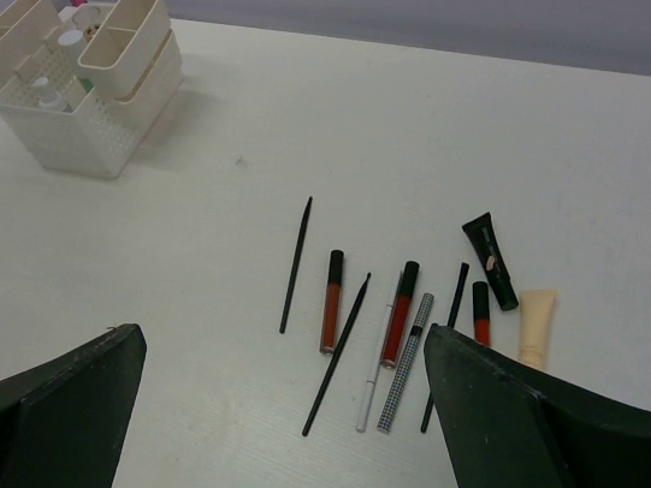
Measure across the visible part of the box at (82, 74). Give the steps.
Real size ≈ 22.5 cm
Opposite edges: (14, 132), (165, 6)
Apparent size = √((165 - 14)² + (132 - 6)²) = 197 px
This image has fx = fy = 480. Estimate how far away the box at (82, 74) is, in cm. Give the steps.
Depth = focal length · real size / apparent size = 480 · 22.5 / 197 = 54.8 cm
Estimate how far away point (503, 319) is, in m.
0.405
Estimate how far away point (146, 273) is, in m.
0.488
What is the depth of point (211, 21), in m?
0.774
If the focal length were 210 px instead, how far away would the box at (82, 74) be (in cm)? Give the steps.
Depth = focal length · real size / apparent size = 210 · 22.5 / 197 = 24.0 cm
